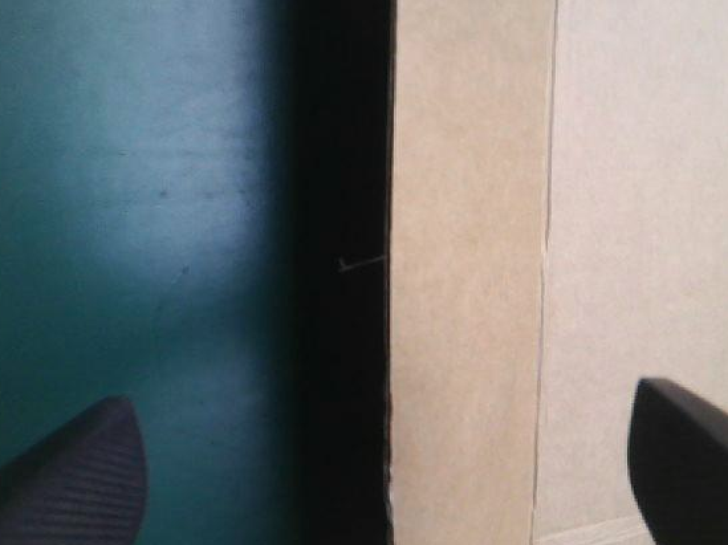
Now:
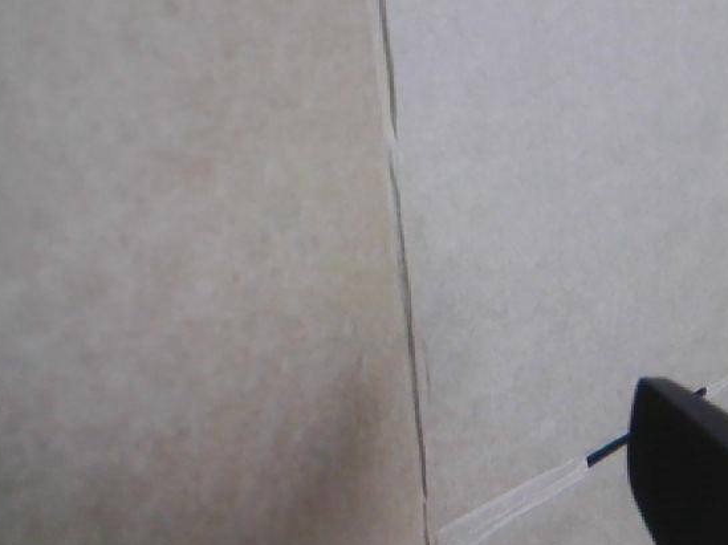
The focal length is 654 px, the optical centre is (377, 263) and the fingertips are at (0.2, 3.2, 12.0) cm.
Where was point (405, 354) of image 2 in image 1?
[535, 392]
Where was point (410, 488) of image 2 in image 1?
[526, 493]
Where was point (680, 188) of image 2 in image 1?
out of view
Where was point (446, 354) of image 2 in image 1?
[559, 404]
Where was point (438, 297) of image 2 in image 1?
[559, 359]
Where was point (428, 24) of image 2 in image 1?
[574, 189]
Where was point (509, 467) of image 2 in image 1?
[594, 504]
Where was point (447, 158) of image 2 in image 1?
[575, 269]
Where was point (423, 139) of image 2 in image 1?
[562, 255]
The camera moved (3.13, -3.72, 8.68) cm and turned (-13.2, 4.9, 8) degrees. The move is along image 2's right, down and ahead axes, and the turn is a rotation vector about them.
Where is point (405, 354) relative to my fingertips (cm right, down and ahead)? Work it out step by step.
Match in image 1: (535, 392)
Lens distortion: small
Without the rotation = (535, 392) rotated by (13.2, -4.9, -8) degrees = (480, 221)
Parallax in y = 221 − 354 = -133 px
Pixels from centre = 221 − 263 = -42 px
Depth = (focal length × move down − pixels from centre × move ahead) / parallax = (654 × (-3.72) − (-42) × 8.68) / (-133) = (-2432.88 − (-364.56)) / (-133) = -2068.32 / (-133) = 15.6 cm
Right of the camera = (x − centre x) × depth / focal length = (405 − 377) × 15.6 / 654 = 0.7 cm
Down from the camera = (y − centre y) × depth / focal length = (354 − 263) × 15.6 / 654 = 2.2 cm
Offset = (right, down, depth) − fingertips = (0.7, 2.2, 15.6) − (0.2, 3.2, 12.0) = (0.5, -1.0, 3.6) cm
Would closing now pinch that exact spot? no
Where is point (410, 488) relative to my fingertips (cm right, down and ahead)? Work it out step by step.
Match in image 1: (526, 493)
Lens distortion: small
Without the rotation = (526, 493) rotated by (13.2, -4.9, -8) degrees = (481, 314)
Parallax in y = 314 − 488 = -174 px
Pixels from centre = 314 − 263 = 51 px
Depth = (focal length × move down − pixels from centre × move ahead) / parallax = (654 × (-3.72) − 51 × 8.68) / (-174) = (-2432.88 − 442.68) / (-174) = -2875.56 / (-174) = 16.5 cm
Right of the camera = (x − centre x) × depth / focal length = (410 − 377) × 16.5 / 654 = 0.8 cm
Down from the camera = (y − centre y) × depth / focal length = (488 − 263) × 16.5 / 654 = 5.7 cm
Offset = (right, down, depth) − fingertips = (0.8, 5.7, 16.5) − (0.2, 3.2, 12.0) = (0.6, 2.5, 4.5) cm
Would closing now pinch that exact spot? no
